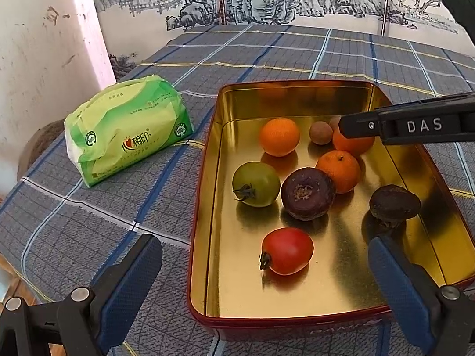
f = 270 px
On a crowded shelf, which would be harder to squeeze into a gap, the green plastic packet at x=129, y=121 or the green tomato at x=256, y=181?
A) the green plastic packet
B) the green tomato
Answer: A) the green plastic packet
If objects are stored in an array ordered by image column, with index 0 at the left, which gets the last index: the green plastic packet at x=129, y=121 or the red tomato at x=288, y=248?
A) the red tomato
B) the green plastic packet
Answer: A) the red tomato
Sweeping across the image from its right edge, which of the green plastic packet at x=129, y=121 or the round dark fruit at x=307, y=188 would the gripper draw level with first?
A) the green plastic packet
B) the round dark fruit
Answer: B) the round dark fruit
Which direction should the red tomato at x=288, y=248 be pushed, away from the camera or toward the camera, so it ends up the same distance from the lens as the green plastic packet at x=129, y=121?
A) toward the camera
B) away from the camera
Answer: B) away from the camera
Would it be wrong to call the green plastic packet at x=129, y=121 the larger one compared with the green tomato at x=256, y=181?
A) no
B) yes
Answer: A) no
